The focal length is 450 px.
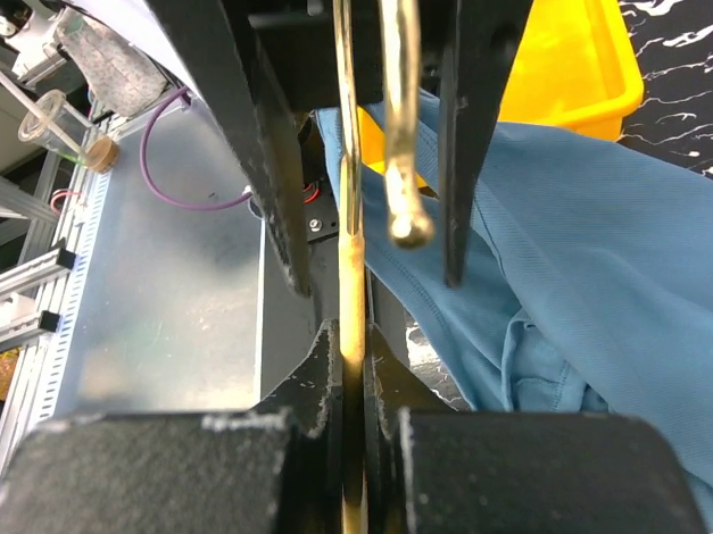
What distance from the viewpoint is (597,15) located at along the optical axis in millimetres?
395

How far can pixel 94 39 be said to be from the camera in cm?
75.9

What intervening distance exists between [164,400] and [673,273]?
0.499m

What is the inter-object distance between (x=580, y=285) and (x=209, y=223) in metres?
0.461

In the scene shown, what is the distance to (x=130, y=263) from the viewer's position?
25.18 inches

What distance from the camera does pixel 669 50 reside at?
0.393 meters

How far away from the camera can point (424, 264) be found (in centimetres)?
30.4

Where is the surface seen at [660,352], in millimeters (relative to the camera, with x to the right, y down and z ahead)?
(190, 54, 274)

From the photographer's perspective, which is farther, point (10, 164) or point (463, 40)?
point (10, 164)

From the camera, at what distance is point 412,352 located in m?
0.393

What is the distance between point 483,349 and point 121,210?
2.058ft

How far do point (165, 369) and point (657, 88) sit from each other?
577 mm

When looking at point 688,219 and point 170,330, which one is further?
point 170,330

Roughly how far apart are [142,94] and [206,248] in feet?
1.342

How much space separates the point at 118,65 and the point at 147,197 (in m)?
0.275

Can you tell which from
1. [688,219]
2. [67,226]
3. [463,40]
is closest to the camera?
[463,40]

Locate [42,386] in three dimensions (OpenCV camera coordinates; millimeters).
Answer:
(-440, 168, 619)

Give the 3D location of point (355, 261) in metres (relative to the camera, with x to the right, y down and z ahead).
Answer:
(0.000, -0.001, 0.124)

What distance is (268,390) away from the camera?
0.086 metres

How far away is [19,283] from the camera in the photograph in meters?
0.746

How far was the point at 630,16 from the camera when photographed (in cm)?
42.5

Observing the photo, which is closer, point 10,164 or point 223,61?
point 223,61

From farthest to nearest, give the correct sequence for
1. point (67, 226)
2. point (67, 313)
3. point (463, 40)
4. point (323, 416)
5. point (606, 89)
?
point (67, 226) > point (67, 313) > point (606, 89) > point (463, 40) > point (323, 416)
